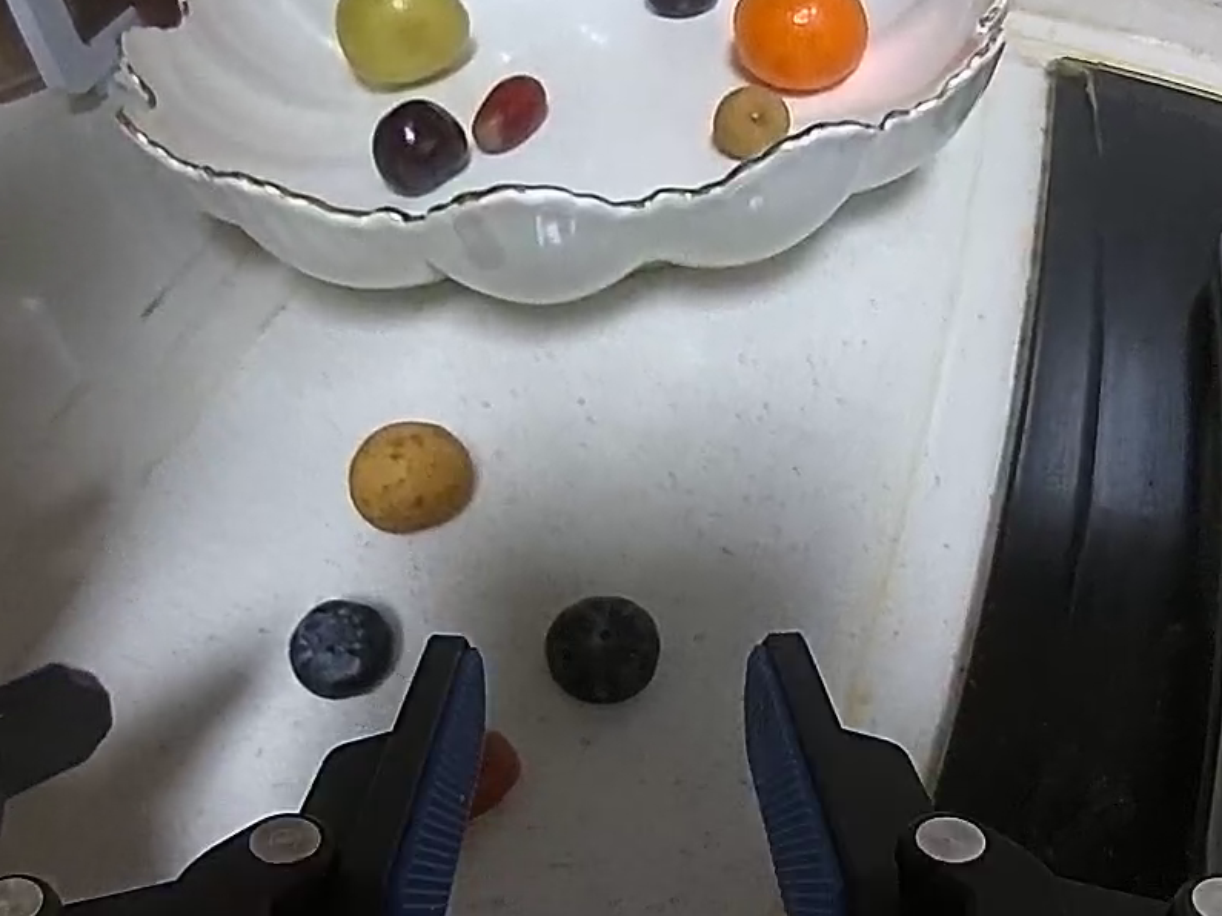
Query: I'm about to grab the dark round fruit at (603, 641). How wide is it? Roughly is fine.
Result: around 1 inch
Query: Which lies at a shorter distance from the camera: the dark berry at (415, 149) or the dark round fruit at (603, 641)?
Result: the dark round fruit
